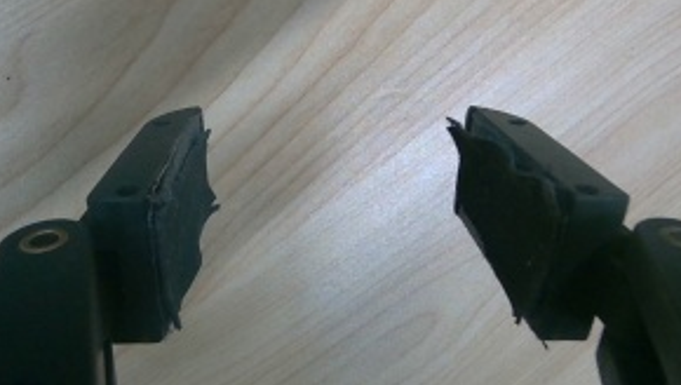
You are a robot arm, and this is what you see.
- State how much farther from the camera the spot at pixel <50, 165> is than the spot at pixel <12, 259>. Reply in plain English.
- By about 2.5 in.
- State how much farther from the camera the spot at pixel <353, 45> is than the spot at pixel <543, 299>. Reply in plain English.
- By about 2.4 in.
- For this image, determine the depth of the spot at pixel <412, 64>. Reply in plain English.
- Close to 6.0 in.
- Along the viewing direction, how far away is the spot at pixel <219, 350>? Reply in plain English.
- The spot at pixel <219, 350> sits about 5.7 in away.
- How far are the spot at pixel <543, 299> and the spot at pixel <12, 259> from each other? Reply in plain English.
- Somewhere around 3.1 in.
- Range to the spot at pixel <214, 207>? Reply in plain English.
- It's 5.5 in away.
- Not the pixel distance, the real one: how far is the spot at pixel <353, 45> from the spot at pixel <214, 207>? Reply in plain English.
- Estimated: 2.4 in.
